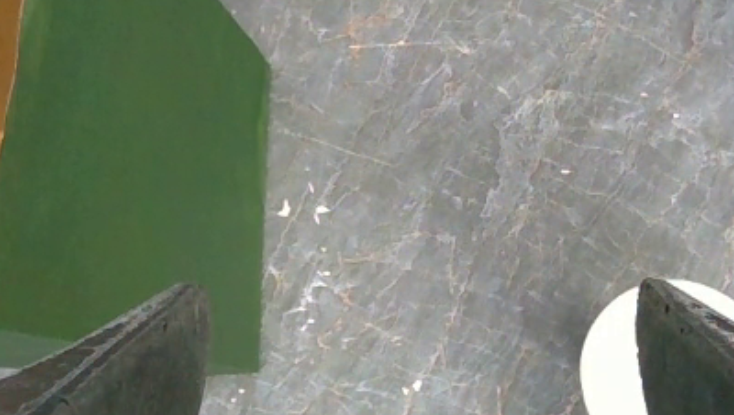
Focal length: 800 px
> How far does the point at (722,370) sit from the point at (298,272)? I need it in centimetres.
Around 42.7cm.
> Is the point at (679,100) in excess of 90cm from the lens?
no
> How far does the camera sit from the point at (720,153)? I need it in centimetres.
Close to 48.1cm.
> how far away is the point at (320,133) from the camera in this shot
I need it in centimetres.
About 54.0cm from the camera.
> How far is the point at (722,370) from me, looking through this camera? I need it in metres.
0.100m from the camera.
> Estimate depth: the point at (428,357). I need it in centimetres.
48.7cm, roughly.
